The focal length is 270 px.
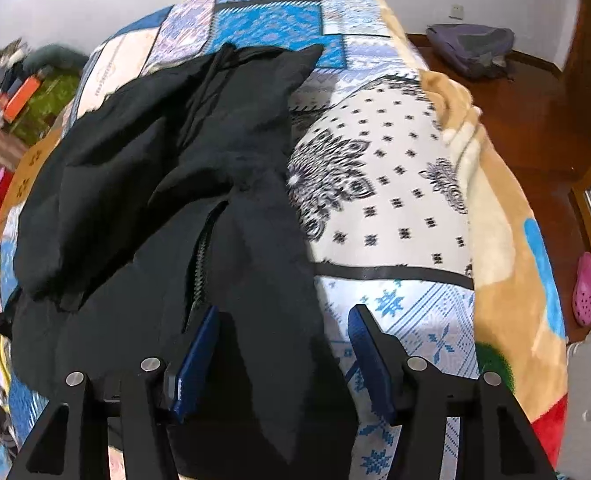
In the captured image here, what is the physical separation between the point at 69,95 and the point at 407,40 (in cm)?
181.2

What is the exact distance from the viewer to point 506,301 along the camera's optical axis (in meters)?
0.13

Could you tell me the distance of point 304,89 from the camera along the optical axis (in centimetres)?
29.0

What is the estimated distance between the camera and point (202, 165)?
0.16 meters

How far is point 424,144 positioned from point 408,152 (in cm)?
1.9

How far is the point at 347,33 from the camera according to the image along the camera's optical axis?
1.178 feet

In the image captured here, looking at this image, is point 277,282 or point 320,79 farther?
point 320,79

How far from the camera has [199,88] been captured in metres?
0.23

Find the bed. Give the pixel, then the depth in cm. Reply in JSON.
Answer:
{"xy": [399, 200], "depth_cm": 14.5}

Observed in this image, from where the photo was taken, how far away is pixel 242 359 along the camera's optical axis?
0.341 ft

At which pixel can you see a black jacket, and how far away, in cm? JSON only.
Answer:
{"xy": [166, 200], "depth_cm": 17.3}

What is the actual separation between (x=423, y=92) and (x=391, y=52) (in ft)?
0.63

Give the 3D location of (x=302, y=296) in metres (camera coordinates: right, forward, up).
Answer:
(0.003, 0.119, -0.025)

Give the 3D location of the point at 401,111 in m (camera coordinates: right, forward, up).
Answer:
(0.085, 0.187, 0.102)

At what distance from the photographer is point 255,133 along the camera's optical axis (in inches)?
7.34

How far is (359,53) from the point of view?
334mm

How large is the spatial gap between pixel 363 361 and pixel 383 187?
0.10m

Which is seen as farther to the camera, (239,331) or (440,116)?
(440,116)

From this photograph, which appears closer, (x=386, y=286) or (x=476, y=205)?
(x=386, y=286)
